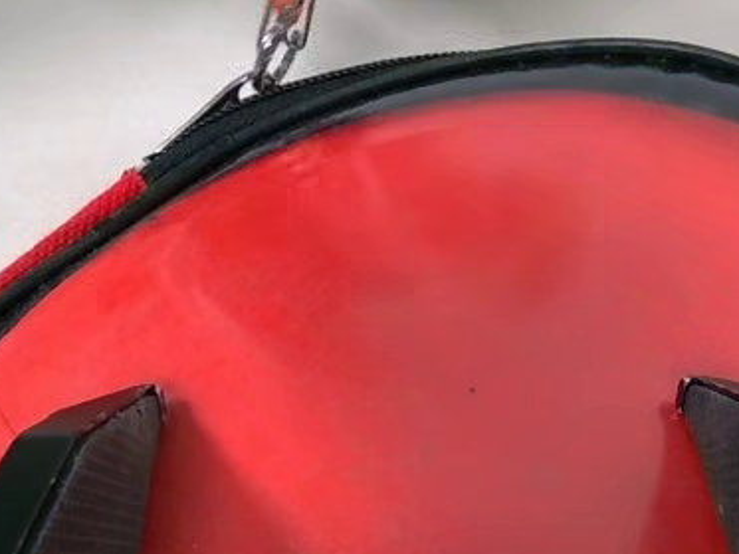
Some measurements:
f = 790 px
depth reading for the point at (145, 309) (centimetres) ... 10.7
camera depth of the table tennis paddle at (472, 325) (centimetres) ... 10.7
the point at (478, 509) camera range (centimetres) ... 9.5
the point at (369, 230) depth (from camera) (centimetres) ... 11.3
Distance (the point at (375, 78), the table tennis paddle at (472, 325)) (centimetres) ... 4.5
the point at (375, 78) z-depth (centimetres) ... 12.7
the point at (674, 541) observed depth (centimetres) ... 9.3
